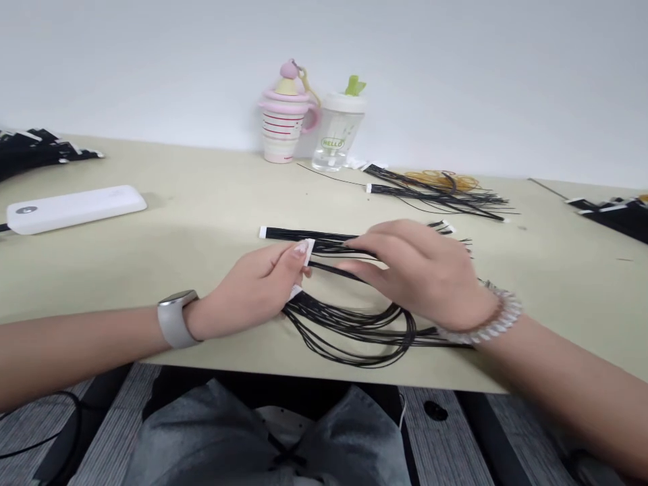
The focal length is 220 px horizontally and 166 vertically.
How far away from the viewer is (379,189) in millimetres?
487

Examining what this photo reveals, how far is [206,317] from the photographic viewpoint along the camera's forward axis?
0.146m

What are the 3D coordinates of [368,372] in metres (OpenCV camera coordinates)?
(0.040, 0.161, 0.219)

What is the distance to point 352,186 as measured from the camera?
1.599ft

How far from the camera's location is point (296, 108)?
425mm

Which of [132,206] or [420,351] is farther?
[132,206]

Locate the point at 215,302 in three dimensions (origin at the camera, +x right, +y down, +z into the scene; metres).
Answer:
(-0.080, 0.059, 0.152)

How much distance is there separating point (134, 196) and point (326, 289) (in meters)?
0.336

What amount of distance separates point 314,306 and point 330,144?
1.467 ft

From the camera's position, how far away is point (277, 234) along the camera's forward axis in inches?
12.30

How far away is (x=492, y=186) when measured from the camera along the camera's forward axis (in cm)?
61.6

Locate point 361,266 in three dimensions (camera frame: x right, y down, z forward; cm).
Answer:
(3.0, 2.6, 19.2)

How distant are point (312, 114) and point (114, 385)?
2.344 ft

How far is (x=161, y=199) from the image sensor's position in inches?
13.33

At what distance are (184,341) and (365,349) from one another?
0.527 feet

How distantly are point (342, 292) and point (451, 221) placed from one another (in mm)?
291

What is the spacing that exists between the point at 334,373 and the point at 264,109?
579mm

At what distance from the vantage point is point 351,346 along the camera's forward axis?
21.8cm

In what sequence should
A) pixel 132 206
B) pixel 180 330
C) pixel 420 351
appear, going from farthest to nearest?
pixel 132 206 > pixel 420 351 > pixel 180 330

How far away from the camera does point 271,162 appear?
1.727 ft

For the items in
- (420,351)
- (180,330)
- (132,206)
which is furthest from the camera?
(132,206)

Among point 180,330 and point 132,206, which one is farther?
point 132,206
